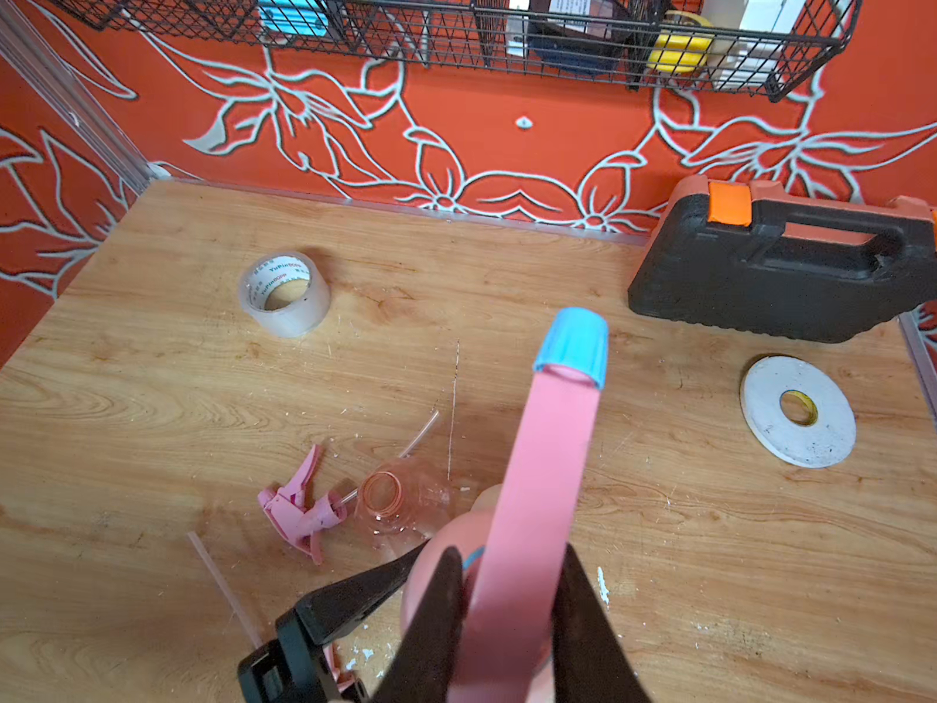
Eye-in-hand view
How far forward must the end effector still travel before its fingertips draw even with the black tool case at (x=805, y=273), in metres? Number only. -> 0.302
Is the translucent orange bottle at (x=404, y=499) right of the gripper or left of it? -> left
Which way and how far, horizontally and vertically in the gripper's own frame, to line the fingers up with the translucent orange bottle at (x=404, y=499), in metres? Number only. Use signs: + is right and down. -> [-0.083, 0.150]
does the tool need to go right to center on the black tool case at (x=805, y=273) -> yep
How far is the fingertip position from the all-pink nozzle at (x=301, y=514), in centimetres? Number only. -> 37.7
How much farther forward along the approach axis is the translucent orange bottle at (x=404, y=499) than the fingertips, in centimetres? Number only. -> 16.0
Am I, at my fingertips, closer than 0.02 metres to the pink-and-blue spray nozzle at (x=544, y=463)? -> nope
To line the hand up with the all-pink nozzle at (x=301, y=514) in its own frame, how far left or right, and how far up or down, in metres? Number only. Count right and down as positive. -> [-0.209, 0.229]
